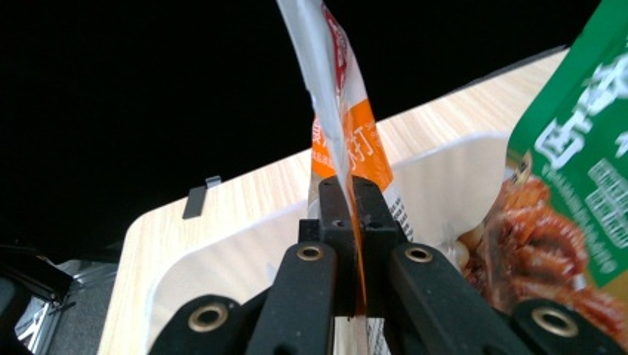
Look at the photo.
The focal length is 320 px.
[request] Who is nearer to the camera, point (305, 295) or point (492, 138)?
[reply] point (305, 295)
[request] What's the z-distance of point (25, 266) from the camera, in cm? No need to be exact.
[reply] 106
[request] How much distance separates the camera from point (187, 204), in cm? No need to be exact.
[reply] 37
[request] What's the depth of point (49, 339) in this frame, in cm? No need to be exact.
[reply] 106
